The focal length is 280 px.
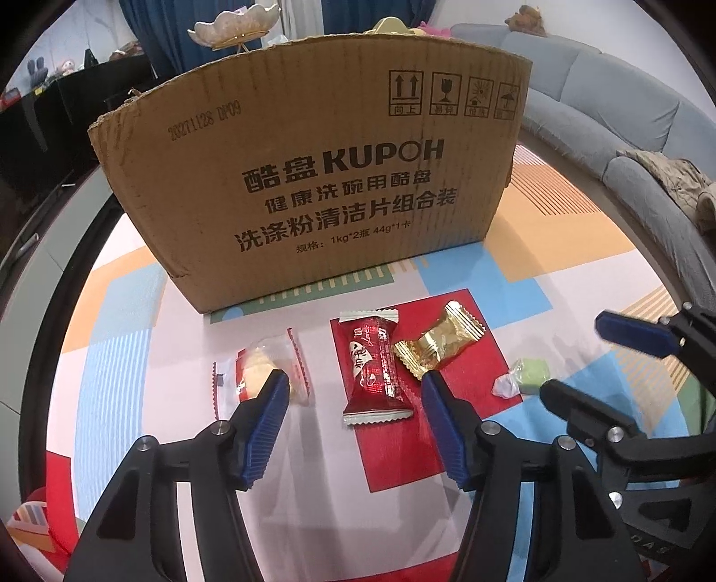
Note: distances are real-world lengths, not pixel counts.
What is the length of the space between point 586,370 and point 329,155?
207 mm

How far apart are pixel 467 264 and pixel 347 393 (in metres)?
0.129

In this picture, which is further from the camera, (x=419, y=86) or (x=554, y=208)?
(x=554, y=208)

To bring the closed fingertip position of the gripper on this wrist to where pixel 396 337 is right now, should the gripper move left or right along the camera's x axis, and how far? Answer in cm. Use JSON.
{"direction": "right", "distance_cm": 2.5}

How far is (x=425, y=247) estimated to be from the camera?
0.193 metres

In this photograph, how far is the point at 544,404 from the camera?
10.3 cm

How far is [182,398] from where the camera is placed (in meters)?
0.146

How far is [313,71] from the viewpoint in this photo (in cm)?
8.0

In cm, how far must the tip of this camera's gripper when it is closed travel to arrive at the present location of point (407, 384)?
3.4

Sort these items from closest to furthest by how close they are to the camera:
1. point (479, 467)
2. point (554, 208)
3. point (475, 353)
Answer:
point (479, 467) → point (475, 353) → point (554, 208)

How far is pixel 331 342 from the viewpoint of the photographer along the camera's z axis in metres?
0.165

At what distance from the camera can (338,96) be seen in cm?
9.2

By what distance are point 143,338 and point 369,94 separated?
0.229 meters

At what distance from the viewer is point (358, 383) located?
132 mm

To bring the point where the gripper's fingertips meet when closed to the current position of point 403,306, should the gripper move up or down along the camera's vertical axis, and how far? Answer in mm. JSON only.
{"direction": "up", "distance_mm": 33}

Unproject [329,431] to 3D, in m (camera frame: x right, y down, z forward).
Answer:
(-0.013, 0.067, 0.134)

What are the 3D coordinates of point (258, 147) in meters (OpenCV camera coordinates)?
(-0.042, -0.069, 0.102)

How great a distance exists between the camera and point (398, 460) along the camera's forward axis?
0.402 ft

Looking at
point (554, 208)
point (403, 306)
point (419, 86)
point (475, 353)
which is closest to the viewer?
point (419, 86)

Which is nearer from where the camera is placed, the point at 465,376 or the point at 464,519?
the point at 464,519

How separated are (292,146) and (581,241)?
283 millimetres

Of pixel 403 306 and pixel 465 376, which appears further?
pixel 403 306

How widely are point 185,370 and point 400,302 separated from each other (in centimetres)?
15.3

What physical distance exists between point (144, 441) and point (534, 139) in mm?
1241

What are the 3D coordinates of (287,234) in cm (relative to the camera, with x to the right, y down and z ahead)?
(-3.8, -3.9, 14.8)

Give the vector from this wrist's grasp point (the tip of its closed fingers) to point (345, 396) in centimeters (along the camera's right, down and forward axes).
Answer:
(-0.5, 1.6, 1.4)

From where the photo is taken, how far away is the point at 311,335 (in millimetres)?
169
